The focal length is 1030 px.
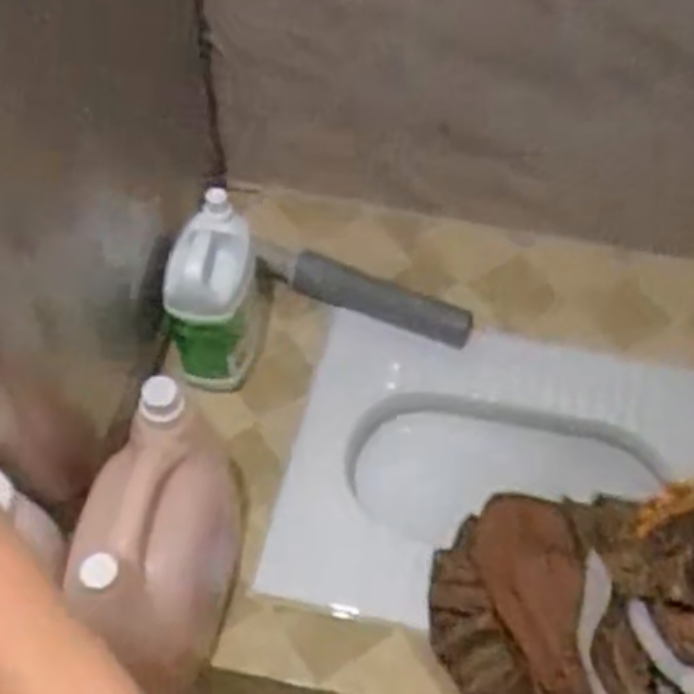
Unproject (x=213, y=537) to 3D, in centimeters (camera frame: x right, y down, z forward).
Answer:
(-15.1, 21.7, 119.4)

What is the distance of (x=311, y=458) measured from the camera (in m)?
1.350

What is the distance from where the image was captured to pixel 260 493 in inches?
49.76

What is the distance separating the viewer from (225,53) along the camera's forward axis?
52.57 inches

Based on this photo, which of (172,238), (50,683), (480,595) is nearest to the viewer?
(50,683)

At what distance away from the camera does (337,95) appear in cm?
137.7

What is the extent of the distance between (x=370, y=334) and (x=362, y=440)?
0.139 meters

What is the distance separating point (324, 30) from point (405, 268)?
372 millimetres

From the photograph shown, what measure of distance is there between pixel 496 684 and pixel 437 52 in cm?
75.6

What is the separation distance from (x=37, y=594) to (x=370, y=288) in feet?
3.510

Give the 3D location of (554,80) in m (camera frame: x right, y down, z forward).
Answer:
(0.266, -0.342, 1.294)

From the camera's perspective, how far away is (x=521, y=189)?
1.409m

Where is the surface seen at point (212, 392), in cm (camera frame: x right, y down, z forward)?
(-16.7, 5.6, 129.2)

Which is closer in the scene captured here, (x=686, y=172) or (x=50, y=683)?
(x=50, y=683)

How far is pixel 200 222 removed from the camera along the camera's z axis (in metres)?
1.189

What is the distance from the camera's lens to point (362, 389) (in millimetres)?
1345

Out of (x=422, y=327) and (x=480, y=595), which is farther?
(x=422, y=327)

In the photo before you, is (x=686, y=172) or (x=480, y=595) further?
(x=686, y=172)

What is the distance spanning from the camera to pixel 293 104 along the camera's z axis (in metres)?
1.398

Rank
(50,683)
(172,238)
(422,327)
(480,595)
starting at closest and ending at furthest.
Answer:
(50,683) → (480,595) → (172,238) → (422,327)

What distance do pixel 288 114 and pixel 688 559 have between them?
78.8 centimetres

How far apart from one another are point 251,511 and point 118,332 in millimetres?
266

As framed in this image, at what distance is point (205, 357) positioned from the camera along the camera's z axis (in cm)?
124.8
